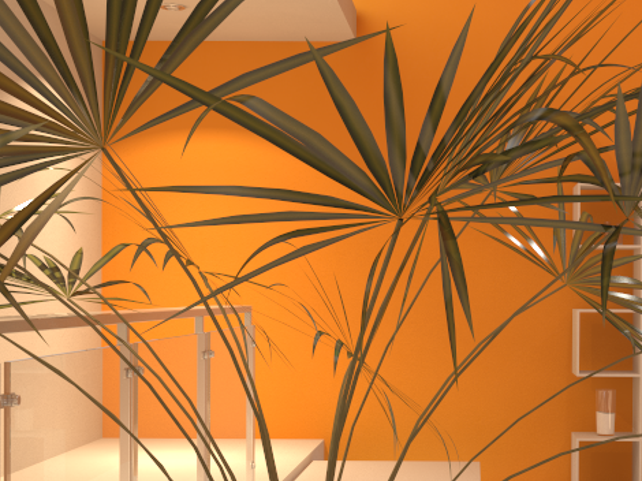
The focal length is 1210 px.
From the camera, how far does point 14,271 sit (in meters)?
3.20

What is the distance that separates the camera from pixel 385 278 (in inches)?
312

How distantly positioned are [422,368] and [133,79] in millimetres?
2670

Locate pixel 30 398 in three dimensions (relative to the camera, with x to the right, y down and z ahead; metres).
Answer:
(-0.65, 0.36, 2.83)

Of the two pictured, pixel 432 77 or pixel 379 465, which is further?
pixel 432 77

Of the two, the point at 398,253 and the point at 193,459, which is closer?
the point at 193,459

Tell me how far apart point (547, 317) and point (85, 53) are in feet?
19.9

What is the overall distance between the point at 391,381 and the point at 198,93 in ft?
21.1

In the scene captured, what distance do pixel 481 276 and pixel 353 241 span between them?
0.87m

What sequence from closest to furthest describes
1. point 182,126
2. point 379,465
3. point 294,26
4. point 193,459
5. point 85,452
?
1. point 85,452
2. point 193,459
3. point 379,465
4. point 294,26
5. point 182,126

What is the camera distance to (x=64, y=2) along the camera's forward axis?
1.97 m

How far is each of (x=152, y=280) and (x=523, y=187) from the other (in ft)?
8.22

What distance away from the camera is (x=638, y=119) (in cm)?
195

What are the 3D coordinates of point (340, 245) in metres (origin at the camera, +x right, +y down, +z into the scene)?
(0.13, 0.03, 7.97)

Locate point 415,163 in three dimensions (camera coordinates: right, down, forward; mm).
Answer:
(144, -116, 1832)

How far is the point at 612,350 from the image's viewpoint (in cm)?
772

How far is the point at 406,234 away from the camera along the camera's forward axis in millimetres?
7918

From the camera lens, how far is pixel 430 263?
7.89m

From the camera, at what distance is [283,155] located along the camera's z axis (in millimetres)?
8039

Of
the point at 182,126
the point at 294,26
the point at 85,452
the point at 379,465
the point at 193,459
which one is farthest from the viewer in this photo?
the point at 182,126

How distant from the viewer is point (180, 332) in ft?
26.5

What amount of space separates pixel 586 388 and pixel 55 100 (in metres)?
6.16

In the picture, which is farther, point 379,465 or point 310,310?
point 310,310
